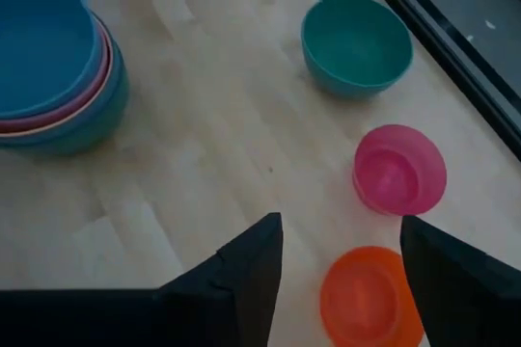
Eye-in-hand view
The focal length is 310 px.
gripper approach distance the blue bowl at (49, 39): 262 millimetres.
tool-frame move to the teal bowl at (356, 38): Right 61 millimetres / up 85 millimetres / forward 419 millimetres.
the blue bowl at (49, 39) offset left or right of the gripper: Left 285 millimetres.
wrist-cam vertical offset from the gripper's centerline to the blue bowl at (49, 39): Up 76 millimetres.
